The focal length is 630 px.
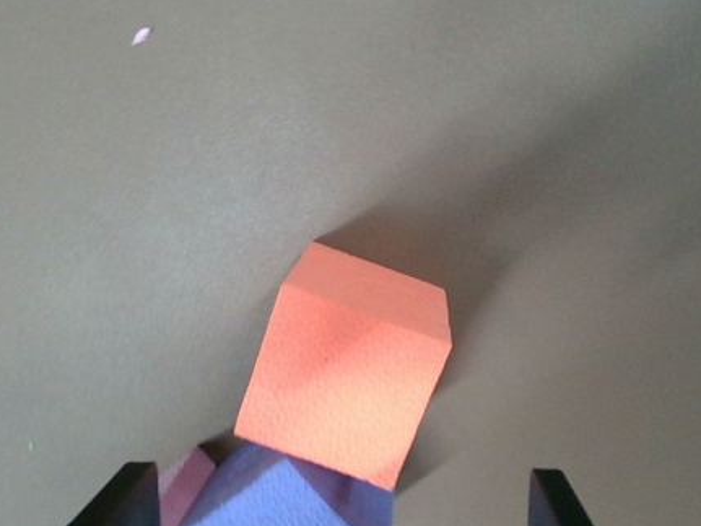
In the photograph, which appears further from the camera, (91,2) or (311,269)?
(91,2)

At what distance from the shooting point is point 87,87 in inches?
10.35

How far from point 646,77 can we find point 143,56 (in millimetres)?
199

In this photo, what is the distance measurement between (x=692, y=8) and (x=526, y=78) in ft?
0.217

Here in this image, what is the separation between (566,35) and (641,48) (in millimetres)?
29

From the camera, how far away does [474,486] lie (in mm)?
287

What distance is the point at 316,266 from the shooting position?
0.785ft

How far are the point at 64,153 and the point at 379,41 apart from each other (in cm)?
14.0

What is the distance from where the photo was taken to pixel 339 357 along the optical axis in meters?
0.213

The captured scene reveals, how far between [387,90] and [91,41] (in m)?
0.121

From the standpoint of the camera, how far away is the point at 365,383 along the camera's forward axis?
214mm

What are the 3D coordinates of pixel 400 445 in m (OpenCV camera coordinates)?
(0.018, 0.063, 0.218)

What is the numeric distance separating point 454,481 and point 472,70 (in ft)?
0.592

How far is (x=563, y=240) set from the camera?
256 millimetres

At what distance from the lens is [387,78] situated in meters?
0.249

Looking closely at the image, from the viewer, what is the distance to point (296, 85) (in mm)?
254

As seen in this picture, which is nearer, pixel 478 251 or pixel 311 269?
pixel 311 269

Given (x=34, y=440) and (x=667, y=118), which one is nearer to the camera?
(x=667, y=118)

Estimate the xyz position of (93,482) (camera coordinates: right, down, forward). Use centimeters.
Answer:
(-12.3, 10.5, 30.8)

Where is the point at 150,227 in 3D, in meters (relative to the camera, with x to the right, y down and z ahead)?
(-0.085, -0.015, 0.274)

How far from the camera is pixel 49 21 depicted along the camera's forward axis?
0.258 meters

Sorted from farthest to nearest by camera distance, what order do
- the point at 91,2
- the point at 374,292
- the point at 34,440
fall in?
1. the point at 34,440
2. the point at 91,2
3. the point at 374,292

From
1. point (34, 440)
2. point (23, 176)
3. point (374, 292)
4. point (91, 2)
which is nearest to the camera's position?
point (374, 292)
